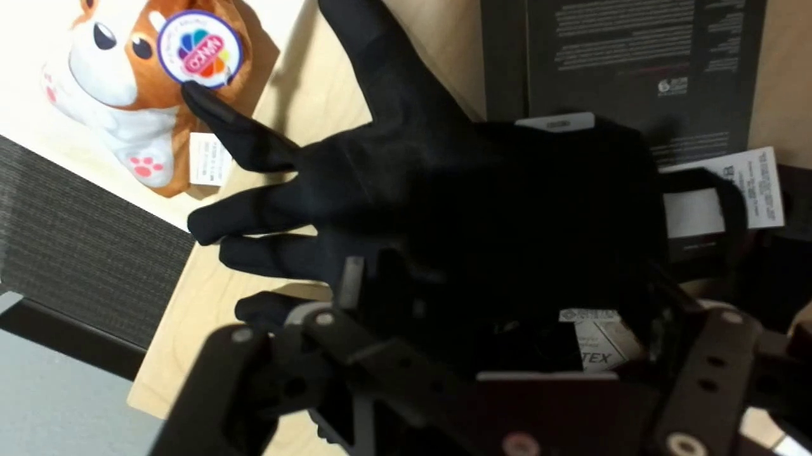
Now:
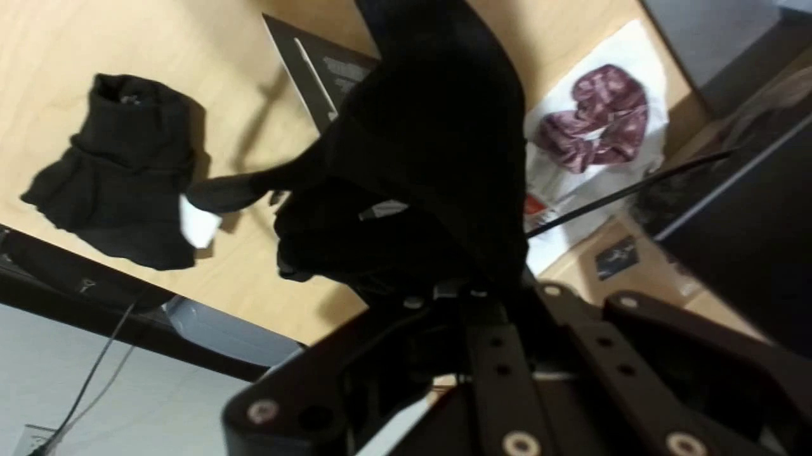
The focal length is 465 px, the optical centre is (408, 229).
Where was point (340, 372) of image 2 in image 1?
on the gripper
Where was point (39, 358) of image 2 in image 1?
out of view
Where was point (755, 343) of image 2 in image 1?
on the gripper
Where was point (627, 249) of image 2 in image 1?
out of view
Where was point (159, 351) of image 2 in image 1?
out of view
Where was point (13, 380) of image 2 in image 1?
out of view
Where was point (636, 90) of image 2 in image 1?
out of view
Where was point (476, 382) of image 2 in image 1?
on the gripper
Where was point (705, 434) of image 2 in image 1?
on the gripper
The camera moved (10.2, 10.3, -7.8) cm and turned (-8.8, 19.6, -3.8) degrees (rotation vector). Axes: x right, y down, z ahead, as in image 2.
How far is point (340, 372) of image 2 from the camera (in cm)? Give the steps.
Same point in image 1: it moves with the camera, so can't triangulate
Depth by eye ≈ 9.4 cm
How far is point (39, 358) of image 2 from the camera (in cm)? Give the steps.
Same point in image 1: out of view, so can't triangulate
Depth by eye ≈ 110.6 cm
